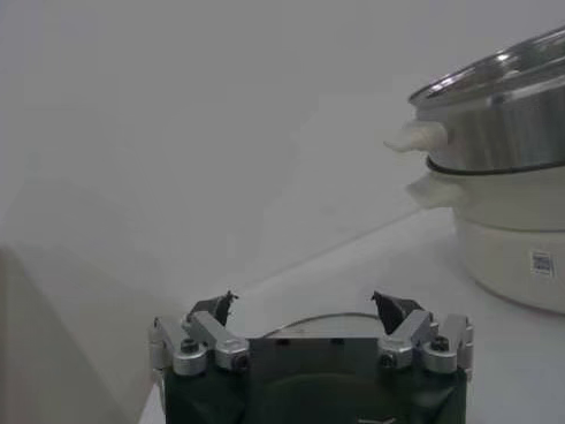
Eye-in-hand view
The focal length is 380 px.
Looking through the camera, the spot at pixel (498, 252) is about 34.2 cm away.
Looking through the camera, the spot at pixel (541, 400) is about 27.5 cm away.
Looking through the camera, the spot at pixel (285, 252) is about 69.2 cm away.
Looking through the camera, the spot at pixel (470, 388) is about 30.8 cm away.
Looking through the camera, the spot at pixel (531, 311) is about 35.4 cm away.
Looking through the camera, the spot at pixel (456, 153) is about 32.9 cm away.
